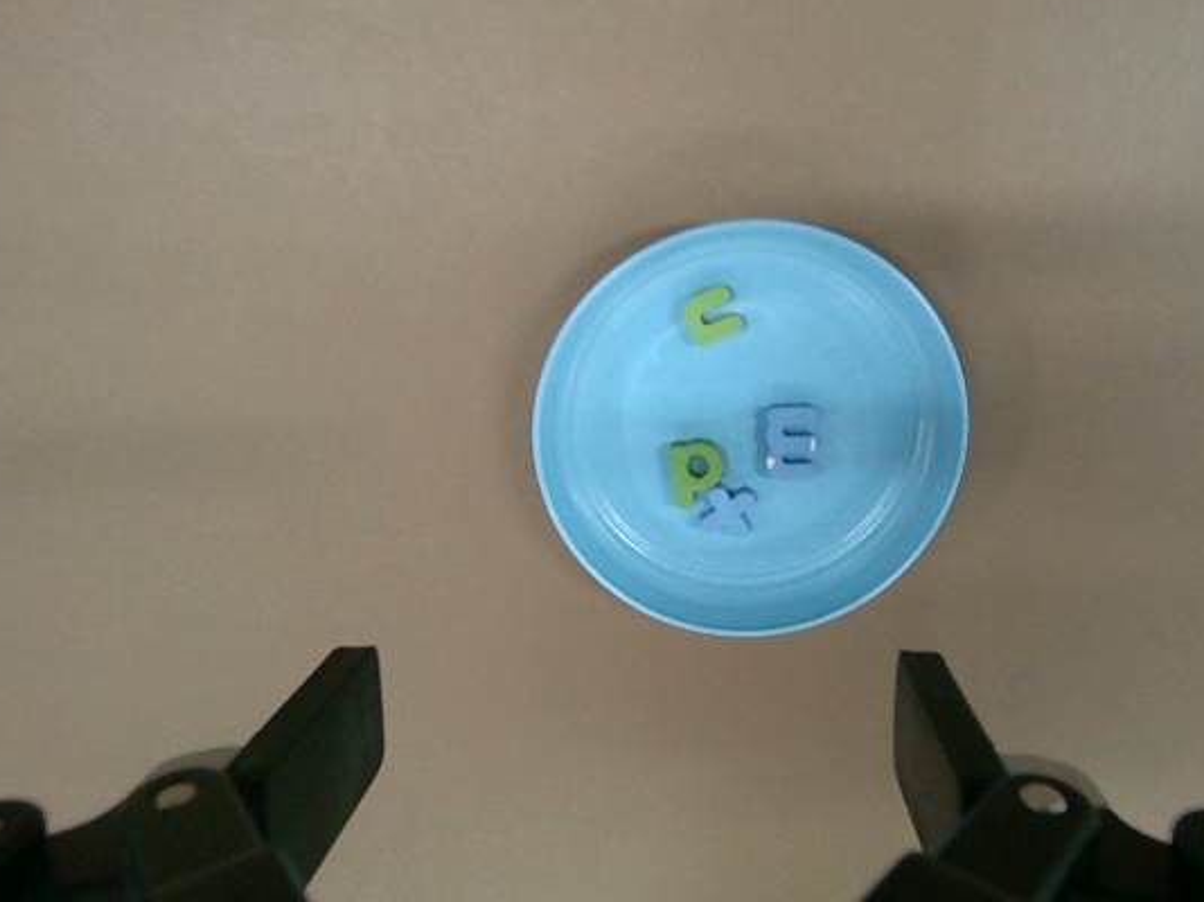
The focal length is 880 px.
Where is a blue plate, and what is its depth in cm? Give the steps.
Position in the image: (754, 452)
Opposite edges: (535, 428), (966, 428)
Span in pixels = 966 - 535 = 431 px
True span ≈ 19.8 cm
Distance from the camera = focal length · true span / span in pixels = 880 · 19.8 / 431 = 40.4 cm
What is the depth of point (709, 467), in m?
0.418
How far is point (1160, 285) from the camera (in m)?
0.418
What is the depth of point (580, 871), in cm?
48.0
